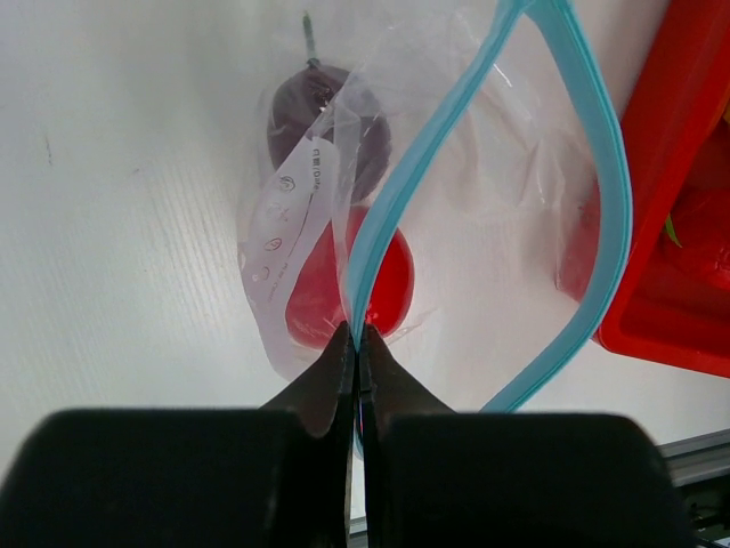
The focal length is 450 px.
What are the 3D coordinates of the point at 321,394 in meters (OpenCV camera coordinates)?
(-0.009, 0.023, 0.087)

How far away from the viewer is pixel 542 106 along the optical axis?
0.288m

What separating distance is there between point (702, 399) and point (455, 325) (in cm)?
25.0

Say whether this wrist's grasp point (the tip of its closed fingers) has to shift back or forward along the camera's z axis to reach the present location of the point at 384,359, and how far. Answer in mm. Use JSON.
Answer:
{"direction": "back", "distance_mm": 39}

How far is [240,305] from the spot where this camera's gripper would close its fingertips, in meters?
0.167

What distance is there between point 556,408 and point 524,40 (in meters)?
0.276

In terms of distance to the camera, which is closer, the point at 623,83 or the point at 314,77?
the point at 314,77

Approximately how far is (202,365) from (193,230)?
9.4 centimetres

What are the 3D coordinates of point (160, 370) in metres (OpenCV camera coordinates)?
(-0.140, 0.063, 0.300)

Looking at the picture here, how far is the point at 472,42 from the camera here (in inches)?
10.62

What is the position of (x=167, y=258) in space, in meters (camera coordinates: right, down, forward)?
(-0.126, -0.012, 0.279)

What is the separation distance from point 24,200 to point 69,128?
0.051 m

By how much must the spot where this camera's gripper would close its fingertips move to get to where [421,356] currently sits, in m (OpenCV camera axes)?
(0.042, 0.039, 0.180)

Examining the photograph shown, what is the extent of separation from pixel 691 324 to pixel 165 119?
0.394 m

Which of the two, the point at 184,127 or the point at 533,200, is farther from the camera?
the point at 533,200

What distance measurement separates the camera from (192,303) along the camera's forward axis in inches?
11.40

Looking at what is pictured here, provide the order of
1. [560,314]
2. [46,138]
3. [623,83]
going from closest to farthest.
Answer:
[46,138]
[623,83]
[560,314]

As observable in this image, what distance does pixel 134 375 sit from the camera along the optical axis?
0.298 m

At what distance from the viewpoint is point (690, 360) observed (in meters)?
0.272

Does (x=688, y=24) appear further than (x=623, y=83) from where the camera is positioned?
No

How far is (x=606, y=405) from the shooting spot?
37.3cm

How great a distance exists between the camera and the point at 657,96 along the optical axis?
26.6 centimetres

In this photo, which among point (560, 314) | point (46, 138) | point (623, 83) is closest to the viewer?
point (46, 138)

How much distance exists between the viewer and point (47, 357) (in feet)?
0.935

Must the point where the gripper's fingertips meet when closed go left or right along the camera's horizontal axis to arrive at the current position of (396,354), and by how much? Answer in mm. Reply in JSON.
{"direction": "right", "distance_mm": 23}

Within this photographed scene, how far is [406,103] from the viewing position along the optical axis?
0.893 ft

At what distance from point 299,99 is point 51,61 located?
0.134 metres
